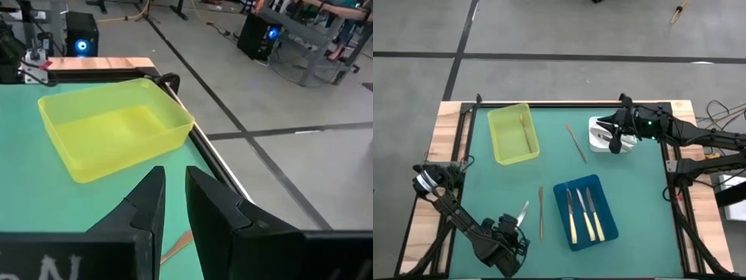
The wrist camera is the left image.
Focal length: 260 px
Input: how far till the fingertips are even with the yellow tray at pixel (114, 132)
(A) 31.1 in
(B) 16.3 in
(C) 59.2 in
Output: (B) 16.3 in
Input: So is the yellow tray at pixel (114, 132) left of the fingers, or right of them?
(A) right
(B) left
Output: (B) left
